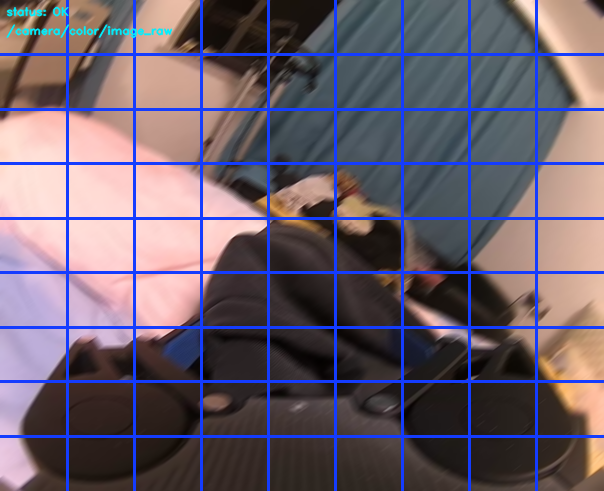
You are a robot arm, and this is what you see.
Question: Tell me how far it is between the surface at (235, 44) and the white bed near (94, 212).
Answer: 1.5 m

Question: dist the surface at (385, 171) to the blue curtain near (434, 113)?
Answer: 0.5 m

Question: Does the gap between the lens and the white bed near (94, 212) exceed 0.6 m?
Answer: No

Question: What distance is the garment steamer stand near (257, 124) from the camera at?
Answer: 1.1 m

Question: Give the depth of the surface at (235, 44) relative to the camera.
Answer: 1.3 m

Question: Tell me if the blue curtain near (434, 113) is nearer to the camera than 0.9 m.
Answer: No

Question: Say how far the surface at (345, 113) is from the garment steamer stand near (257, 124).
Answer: 0.5 m

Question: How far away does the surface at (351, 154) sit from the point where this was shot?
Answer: 1.5 m

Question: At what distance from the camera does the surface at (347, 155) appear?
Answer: 1.5 m

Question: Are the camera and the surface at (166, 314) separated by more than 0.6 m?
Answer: No

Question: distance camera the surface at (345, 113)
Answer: 1.3 m

